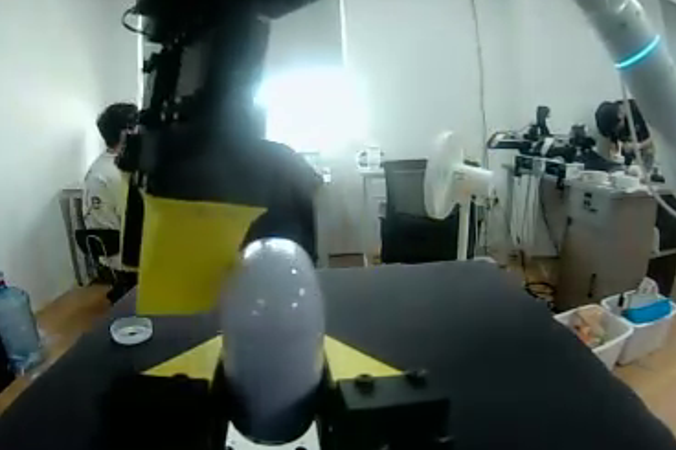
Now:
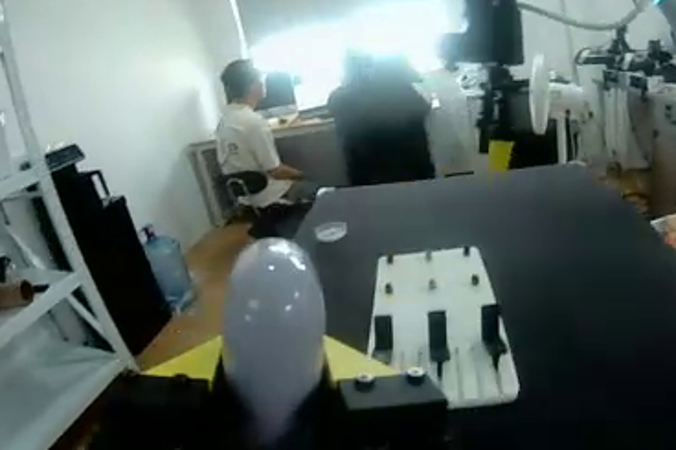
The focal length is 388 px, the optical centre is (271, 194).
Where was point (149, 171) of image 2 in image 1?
[14, 212]
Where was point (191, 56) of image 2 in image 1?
[83, 93]
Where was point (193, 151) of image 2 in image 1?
[66, 197]
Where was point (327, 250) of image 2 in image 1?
[122, 358]
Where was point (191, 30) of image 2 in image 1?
[89, 67]
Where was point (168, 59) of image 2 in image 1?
[56, 94]
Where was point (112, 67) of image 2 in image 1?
out of view
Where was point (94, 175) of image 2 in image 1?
out of view
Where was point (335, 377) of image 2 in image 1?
on the gripper
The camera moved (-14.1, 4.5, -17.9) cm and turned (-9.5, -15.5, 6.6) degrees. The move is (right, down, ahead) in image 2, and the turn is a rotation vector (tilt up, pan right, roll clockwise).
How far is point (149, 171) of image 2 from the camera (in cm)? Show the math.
Match in image 1: (14, 212)
Lens distortion: too large to triangulate
Depth ≈ 237.5 cm
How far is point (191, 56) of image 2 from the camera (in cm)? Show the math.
Match in image 1: (83, 93)
Lens distortion: too large to triangulate
Depth ≈ 284.1 cm
